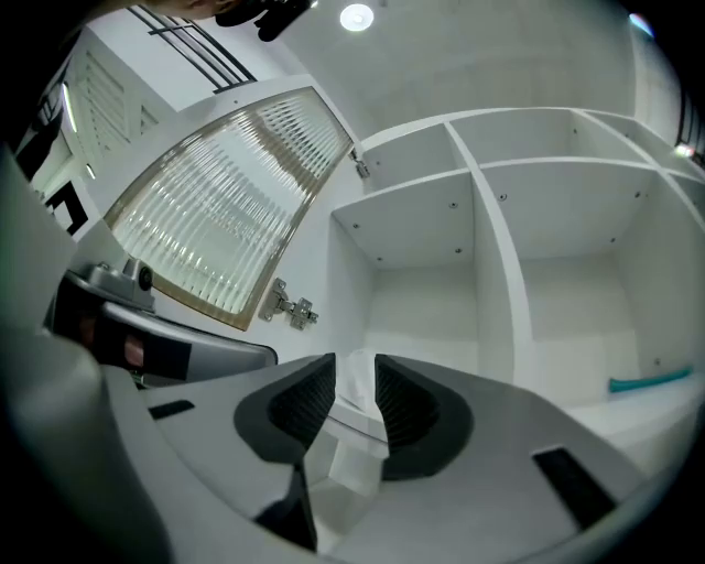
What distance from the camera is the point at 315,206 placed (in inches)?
12.02

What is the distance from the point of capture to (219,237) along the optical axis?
0.169 m

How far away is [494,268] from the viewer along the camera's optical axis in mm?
158

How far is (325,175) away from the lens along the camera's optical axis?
1.091 ft

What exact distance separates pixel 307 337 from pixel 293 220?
201 mm

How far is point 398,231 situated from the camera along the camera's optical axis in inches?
13.66

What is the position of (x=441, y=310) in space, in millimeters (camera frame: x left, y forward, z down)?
(-201, 354, 71)

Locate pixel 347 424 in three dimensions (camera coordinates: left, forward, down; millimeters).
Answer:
(6, 122, 131)

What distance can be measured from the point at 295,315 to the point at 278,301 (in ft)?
0.125

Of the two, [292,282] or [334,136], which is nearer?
[292,282]

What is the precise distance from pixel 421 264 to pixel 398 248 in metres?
0.086

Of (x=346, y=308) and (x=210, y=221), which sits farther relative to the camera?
(x=346, y=308)

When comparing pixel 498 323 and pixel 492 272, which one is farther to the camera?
pixel 492 272

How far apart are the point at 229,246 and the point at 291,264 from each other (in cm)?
9.7

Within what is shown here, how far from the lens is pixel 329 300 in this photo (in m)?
0.326

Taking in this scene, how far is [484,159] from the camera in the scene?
36.2 centimetres

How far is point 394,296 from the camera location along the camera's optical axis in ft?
1.423
